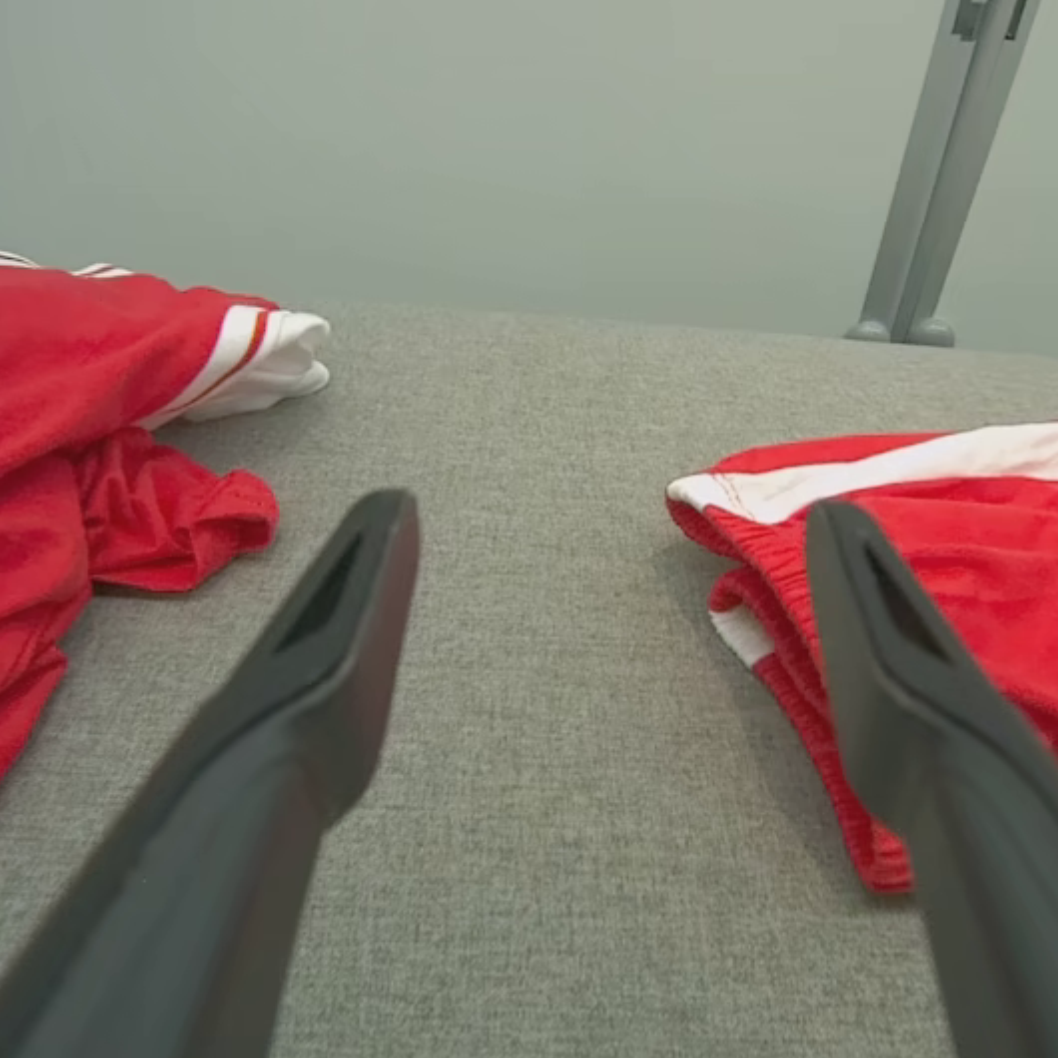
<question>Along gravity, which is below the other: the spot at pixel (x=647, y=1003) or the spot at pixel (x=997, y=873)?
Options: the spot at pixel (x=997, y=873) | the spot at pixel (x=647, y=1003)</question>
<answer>the spot at pixel (x=647, y=1003)</answer>
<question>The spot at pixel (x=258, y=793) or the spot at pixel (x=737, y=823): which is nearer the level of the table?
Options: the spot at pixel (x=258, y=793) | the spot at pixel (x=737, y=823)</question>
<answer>the spot at pixel (x=737, y=823)</answer>
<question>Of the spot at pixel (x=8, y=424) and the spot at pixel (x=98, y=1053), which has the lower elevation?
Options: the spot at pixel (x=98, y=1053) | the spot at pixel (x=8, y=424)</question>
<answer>the spot at pixel (x=8, y=424)</answer>
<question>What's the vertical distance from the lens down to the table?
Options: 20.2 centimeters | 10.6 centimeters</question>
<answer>20.2 centimeters</answer>
